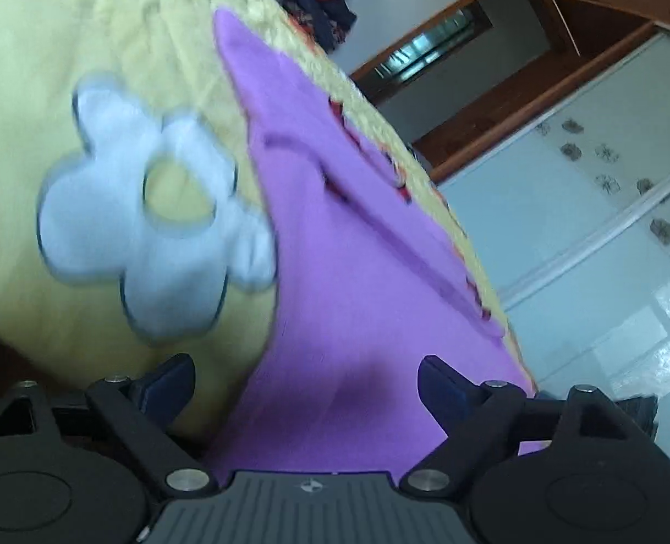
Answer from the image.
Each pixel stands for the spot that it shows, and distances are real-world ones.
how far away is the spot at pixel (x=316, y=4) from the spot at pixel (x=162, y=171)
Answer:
about 2.22 m
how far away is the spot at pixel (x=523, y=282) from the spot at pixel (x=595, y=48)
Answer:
about 2.15 m
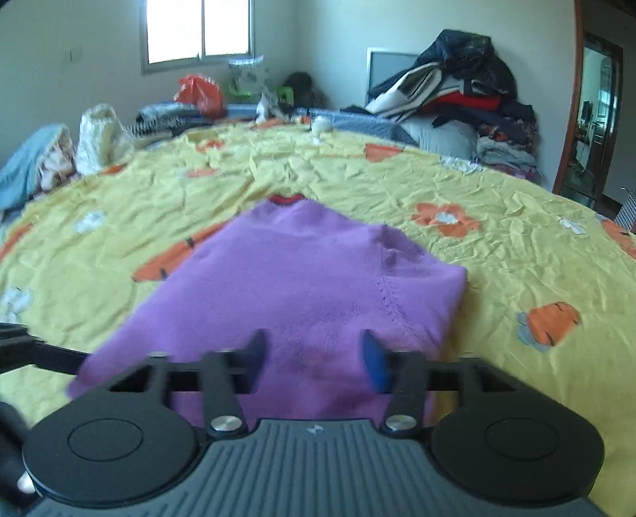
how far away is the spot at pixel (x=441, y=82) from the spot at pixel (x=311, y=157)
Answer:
about 1.57 m
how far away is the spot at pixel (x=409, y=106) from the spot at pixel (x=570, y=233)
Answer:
about 1.60 m
